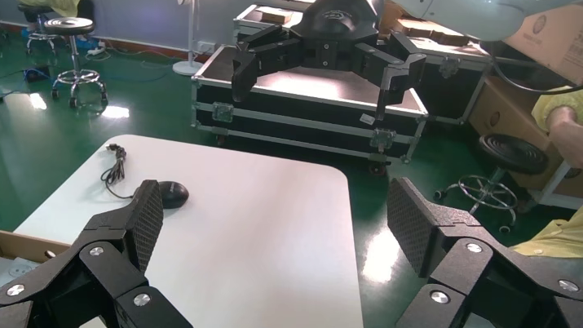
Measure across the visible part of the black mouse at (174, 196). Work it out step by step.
Actual size ≈ 5.2 cm
Endpoints: (172, 181), (177, 208)
Size in pixels = √((177 - 172)² + (208 - 181)²) = 27 px
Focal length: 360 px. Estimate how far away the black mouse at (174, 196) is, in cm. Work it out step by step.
Depth = focal length × actual size / size in pixels = 360 × 5.2 / 27 = 69.3 cm
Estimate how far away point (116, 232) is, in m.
0.117
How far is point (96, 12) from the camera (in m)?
3.568
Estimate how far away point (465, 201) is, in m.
2.034
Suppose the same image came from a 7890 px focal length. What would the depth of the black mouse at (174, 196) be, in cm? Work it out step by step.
Depth = focal length × actual size / size in pixels = 7890 × 5.2 / 27 = 1519.6 cm
